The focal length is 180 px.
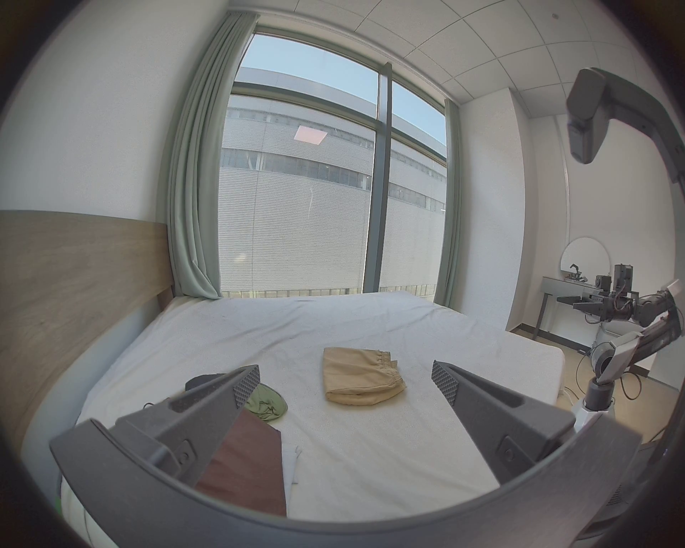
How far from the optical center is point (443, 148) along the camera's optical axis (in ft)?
6.468

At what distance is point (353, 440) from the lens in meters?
0.331

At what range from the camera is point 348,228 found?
1644 millimetres

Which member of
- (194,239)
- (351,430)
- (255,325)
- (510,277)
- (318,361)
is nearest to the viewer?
(351,430)

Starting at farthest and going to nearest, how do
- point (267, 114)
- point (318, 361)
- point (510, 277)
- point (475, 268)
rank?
point (475, 268), point (510, 277), point (267, 114), point (318, 361)

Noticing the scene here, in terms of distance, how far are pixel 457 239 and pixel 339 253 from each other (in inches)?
55.01

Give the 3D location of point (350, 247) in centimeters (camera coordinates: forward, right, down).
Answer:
(168.6, 7.8, -24.4)

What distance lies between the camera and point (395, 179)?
1717mm

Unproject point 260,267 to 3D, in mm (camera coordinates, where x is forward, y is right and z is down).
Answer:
(1336, -621, -55)

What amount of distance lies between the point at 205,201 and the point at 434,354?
1487 mm

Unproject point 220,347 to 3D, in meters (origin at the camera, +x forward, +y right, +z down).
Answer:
(0.589, -0.459, 0.276)

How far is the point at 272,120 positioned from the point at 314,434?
6.119ft

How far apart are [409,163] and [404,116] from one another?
61.0cm

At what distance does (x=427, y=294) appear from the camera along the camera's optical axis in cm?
217.7

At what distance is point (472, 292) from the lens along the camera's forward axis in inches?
71.61

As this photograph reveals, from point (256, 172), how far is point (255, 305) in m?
0.970

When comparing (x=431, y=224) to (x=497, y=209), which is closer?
(x=497, y=209)

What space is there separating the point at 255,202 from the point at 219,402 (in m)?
1.443

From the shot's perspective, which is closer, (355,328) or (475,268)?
(355,328)

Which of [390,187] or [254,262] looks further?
[390,187]

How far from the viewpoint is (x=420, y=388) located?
0.506 meters

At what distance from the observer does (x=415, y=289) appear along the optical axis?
2070mm

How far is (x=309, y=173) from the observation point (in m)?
1.393
